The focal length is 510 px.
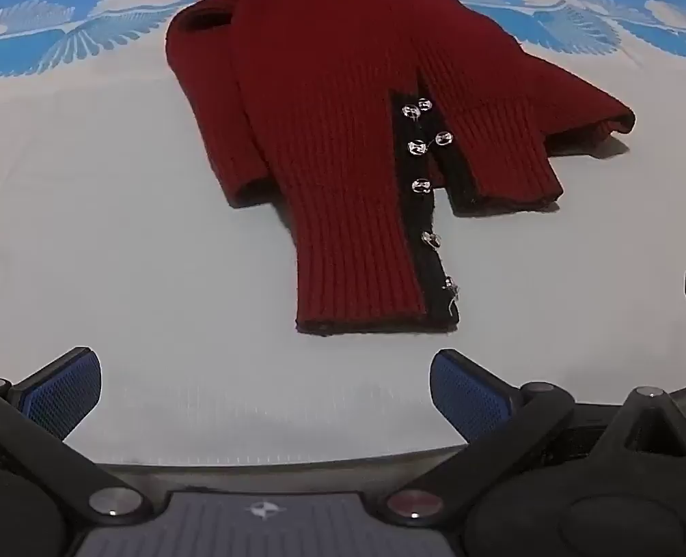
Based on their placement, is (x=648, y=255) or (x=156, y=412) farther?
(x=648, y=255)

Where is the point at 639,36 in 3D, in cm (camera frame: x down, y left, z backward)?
(-34.4, -46.4, -61.5)

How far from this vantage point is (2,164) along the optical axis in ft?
1.168

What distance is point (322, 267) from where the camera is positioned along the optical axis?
0.949 feet

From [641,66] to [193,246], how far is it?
583 mm

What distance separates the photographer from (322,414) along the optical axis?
0.780 ft

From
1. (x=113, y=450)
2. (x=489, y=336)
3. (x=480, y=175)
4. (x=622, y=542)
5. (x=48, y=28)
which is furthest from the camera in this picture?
(x=48, y=28)

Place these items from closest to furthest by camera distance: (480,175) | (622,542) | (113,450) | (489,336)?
(622,542) → (113,450) → (489,336) → (480,175)

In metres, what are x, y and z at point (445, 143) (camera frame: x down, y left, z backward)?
(-0.095, -0.076, -0.355)

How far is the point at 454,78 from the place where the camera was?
38.3cm

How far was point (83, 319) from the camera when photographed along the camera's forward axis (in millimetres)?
263

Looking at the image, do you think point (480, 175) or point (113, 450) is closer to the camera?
point (113, 450)

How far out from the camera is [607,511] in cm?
5.8

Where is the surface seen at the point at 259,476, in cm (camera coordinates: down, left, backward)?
(8.9, 3.5, -21.5)

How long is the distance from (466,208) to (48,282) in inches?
10.86

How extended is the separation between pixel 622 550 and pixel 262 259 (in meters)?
0.271

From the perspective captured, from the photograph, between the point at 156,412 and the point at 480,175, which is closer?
the point at 156,412

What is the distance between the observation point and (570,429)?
0.087 m

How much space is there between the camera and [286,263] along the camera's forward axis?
0.303m

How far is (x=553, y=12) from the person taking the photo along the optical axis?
645mm

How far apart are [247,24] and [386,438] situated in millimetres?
421

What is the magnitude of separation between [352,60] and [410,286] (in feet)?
0.695

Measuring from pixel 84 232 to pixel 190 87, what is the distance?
0.185 metres
